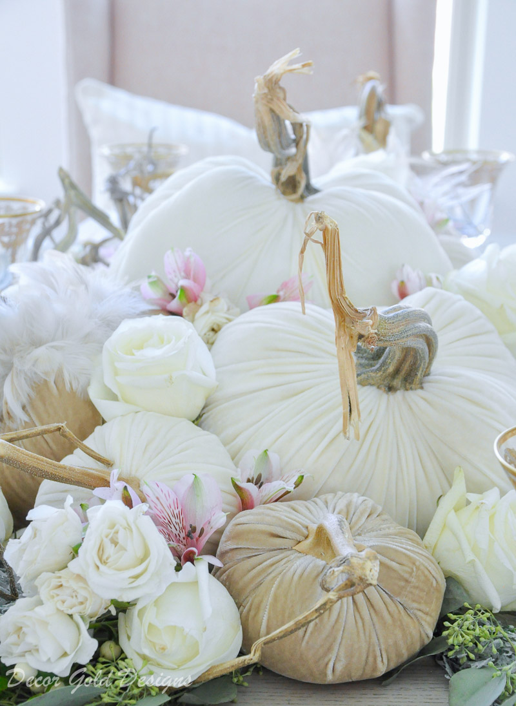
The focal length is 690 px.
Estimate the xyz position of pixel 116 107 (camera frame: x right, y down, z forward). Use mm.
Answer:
(-375, -651, 1814)

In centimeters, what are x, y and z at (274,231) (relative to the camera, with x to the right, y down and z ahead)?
(2, -12, 67)

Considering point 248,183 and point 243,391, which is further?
point 248,183

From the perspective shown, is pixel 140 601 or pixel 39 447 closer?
pixel 140 601

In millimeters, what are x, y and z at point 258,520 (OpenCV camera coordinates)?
(1, 105, 431)

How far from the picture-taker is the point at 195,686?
0.39m

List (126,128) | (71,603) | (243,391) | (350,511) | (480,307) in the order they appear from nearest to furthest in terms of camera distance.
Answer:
(71,603) < (350,511) < (243,391) < (480,307) < (126,128)

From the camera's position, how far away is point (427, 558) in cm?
42

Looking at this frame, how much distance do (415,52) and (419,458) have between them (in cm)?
183

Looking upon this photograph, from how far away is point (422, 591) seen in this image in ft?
1.34

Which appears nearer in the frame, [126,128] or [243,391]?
[243,391]

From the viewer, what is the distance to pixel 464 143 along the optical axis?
8.73 feet

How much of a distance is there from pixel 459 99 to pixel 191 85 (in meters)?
1.10

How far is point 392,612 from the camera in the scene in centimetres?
40

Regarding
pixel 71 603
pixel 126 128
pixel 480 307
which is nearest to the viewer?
pixel 71 603

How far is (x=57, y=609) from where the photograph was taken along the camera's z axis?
374 mm

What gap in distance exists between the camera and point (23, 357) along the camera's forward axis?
515 millimetres

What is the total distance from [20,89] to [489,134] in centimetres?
194

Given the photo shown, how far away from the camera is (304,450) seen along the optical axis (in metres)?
0.50

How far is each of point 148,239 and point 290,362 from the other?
23 cm

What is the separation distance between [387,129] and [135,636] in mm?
937

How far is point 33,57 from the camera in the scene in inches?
113

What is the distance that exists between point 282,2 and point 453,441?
6.29 ft
